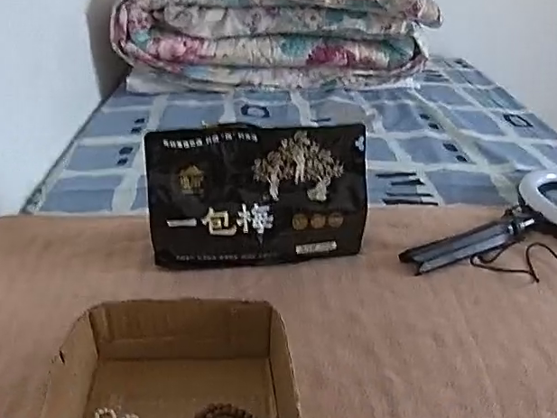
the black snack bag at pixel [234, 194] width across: 146 millimetres
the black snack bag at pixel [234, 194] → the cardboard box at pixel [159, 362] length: 194 millimetres
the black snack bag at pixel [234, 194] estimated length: 230 millimetres
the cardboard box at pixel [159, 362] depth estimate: 475 millimetres
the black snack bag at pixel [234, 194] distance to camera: 569 millimetres
